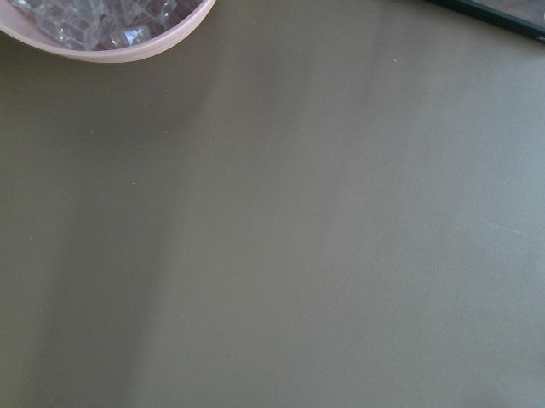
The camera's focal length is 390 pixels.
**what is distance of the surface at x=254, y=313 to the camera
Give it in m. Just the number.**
0.369

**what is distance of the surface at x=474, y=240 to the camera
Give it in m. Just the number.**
0.388

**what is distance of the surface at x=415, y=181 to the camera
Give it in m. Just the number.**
0.380

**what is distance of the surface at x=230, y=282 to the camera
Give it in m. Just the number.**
0.366

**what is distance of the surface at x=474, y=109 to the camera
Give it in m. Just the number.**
0.383

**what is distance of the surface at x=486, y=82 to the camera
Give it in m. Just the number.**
0.383

